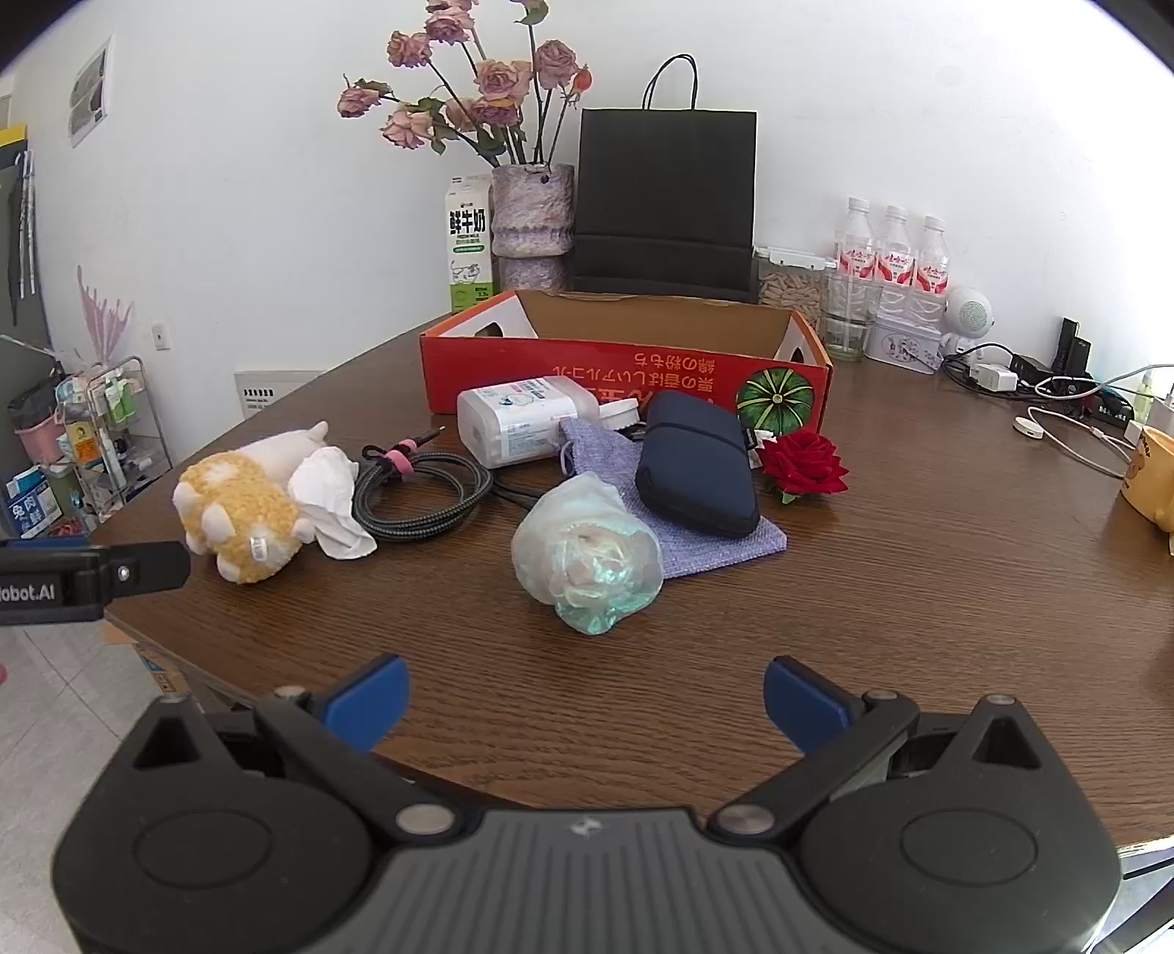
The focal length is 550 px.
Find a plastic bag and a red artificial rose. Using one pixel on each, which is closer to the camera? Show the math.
Plastic bag: at (588, 562), depth ≈ 21.8 cm
Red artificial rose: at (804, 459), depth ≈ 32.4 cm
Depths: 21.8 < 32.4
Closer to the camera: plastic bag
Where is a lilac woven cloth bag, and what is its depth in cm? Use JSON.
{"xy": [725, 547], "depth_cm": 28.7}
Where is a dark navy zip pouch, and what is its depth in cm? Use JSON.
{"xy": [698, 463], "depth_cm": 30.3}
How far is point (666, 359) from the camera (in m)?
0.381
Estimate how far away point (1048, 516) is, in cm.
32.8
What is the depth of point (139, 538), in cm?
30.8
